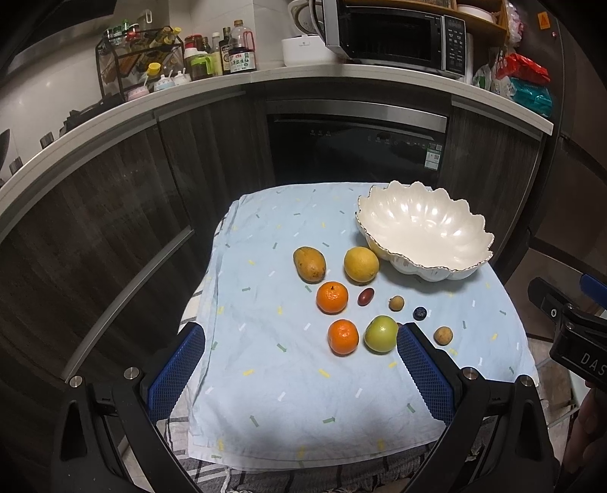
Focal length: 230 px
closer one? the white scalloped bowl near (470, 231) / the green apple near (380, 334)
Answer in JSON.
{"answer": "green apple"}

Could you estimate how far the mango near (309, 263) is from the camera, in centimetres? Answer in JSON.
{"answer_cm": 37.2}

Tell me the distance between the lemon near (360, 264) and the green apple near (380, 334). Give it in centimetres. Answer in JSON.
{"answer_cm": 11.9}

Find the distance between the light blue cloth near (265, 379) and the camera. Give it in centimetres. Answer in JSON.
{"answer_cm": 26.8}

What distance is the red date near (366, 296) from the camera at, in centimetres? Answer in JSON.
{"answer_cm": 34.1}

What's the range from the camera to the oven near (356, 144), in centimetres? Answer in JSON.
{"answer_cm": 65.5}

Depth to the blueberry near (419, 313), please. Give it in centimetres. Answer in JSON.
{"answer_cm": 31.1}

